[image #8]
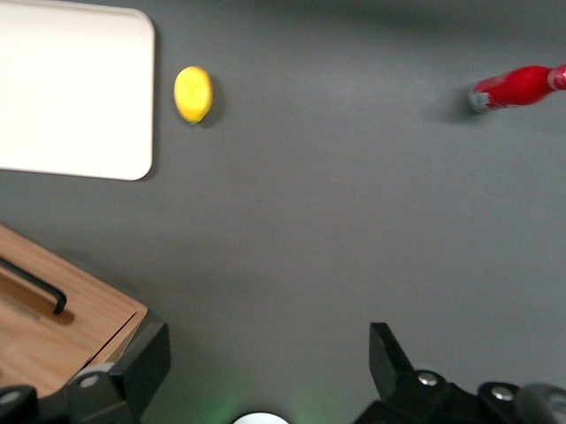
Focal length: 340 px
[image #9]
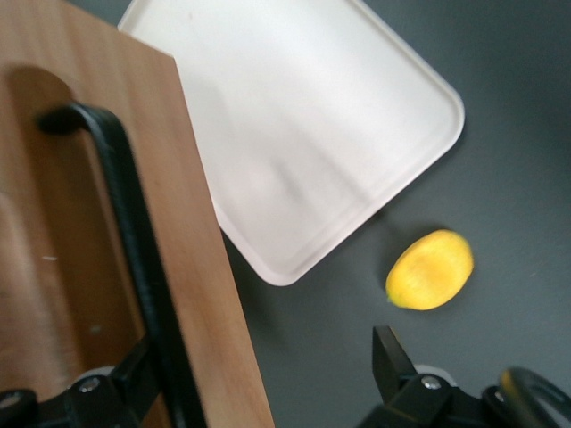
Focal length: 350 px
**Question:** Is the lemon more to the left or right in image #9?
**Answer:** Right.

